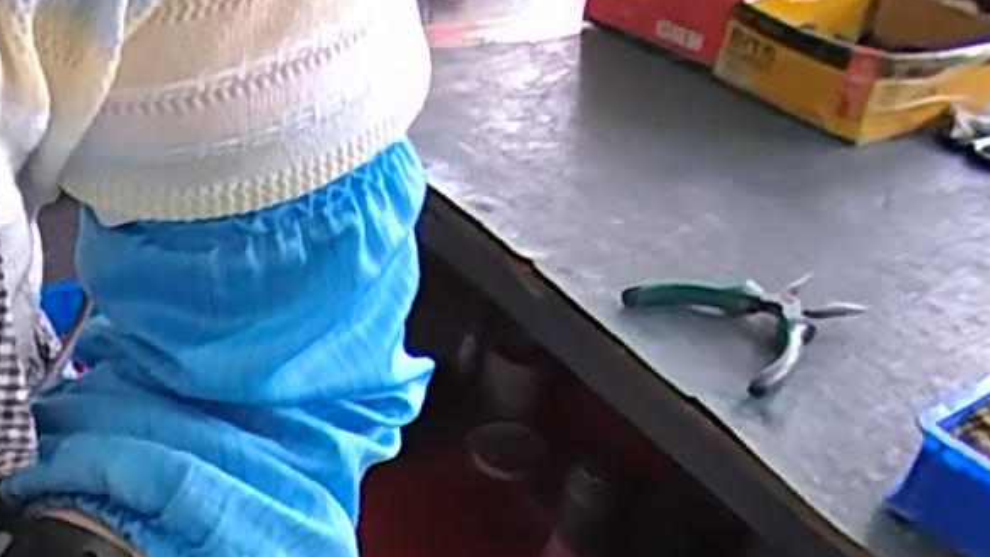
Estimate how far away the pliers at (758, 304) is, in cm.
64.3
